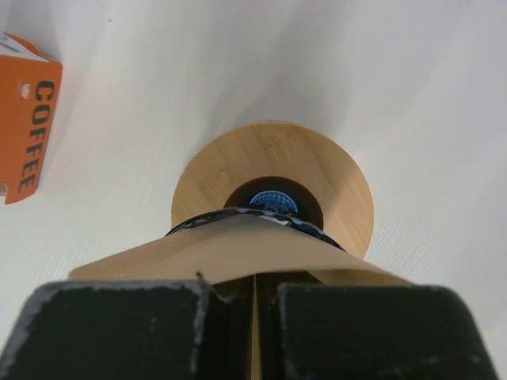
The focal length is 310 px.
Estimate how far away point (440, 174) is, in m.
0.29
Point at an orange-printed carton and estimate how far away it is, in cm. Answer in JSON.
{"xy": [30, 77], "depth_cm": 23.2}
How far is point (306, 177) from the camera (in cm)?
17.9
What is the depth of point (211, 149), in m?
0.18
